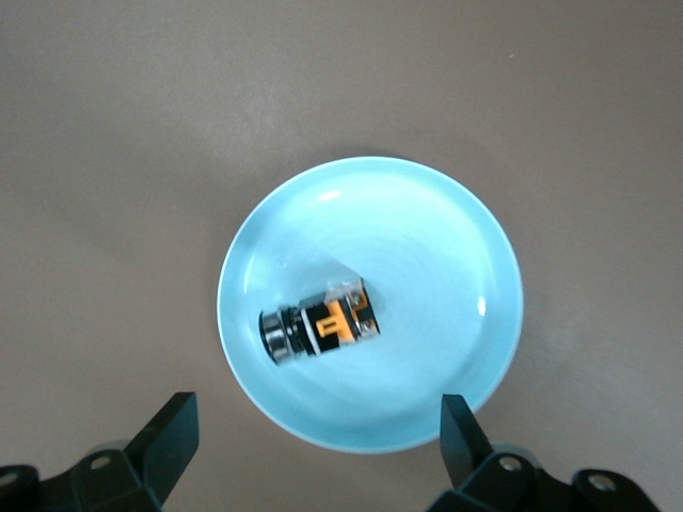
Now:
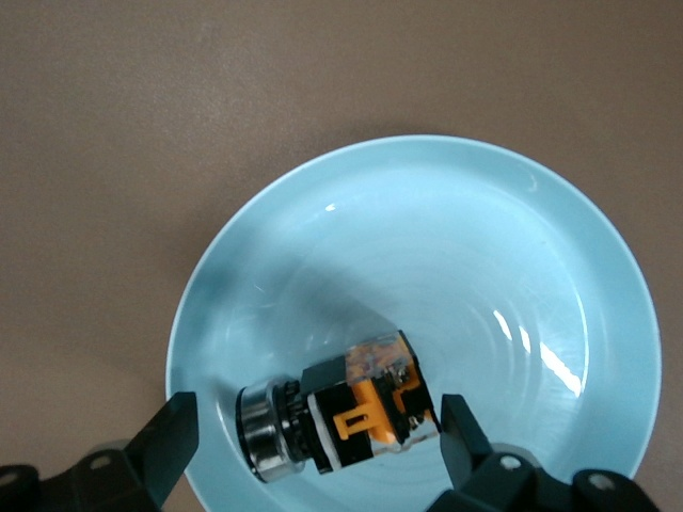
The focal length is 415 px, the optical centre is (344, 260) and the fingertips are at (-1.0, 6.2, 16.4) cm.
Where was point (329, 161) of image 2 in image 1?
[317, 172]
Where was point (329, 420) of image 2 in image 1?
[314, 325]
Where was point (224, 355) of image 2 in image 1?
[252, 293]
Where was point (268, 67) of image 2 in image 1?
[278, 111]
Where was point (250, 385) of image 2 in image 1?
[267, 309]
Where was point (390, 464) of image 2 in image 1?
[349, 352]
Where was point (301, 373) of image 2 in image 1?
[298, 302]
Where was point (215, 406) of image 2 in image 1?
[246, 325]
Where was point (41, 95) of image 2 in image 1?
[138, 129]
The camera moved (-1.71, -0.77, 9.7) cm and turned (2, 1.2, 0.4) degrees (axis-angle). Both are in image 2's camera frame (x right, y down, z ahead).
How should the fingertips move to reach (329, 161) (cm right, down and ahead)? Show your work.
Same point in image 1: (317, 172)
Lens distortion: small
Corrected for the turn = (317, 172) rotated by (-2, -1.2, -0.4) degrees = (308, 187)
Shift in y = 187 - 161 = 26 px
Pixels from centre = 187 - 260 = -73 px
Depth = (focal length × move down - pixels from centre × move ahead) / shift = (415 × (-0.77) - (-73) × 9.7) / 26 = (-319.55 - (-708.1)) / 26 = 388.55 / 26 = 14.9 cm
Right of the camera = (x - centre x) × depth / focal length = (329 - 344) × 14.9 / 415 = -0.5 cm
Down from the camera = (y - centre y) × depth / focal length = (161 - 260) × 14.9 / 415 = -3.6 cm
Offset = (right, down, depth) - fingertips = (-0.5, -3.6, 14.9) - (-1.0, 6.2, 16.4) = (0.5, -9.8, -1.5) cm
Is that point where the fingertips would close? no
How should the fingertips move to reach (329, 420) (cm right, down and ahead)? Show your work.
Same point in image 1: (314, 325)
Lens distortion: small
Corrected for the turn = (314, 325) rotated by (-2, -1.2, -0.4) degrees = (306, 340)
Shift in y = 340 - 420 = -80 px
Pixels from centre = 340 - 260 = 80 px
Depth = (focal length × move down - pixels from centre × move ahead) / shift = (415 × (-0.77) - 80 × 9.7) / (-80) = (-319.55 - 776) / (-80) = -1095.55 / (-80) = 13.7 cm
Right of the camera = (x - centre x) × depth / focal length = (329 - 344) × 13.7 / 415 = -0.5 cm
Down from the camera = (y - centre y) × depth / focal length = (420 - 260) × 13.7 / 415 = 5.3 cm
Offset = (right, down, depth) - fingertips = (-0.5, 5.3, 13.7) - (-1.0, 6.2, 16.4) = (0.5, -0.9, -2.7) cm
Is that point where the fingertips would close? maybe
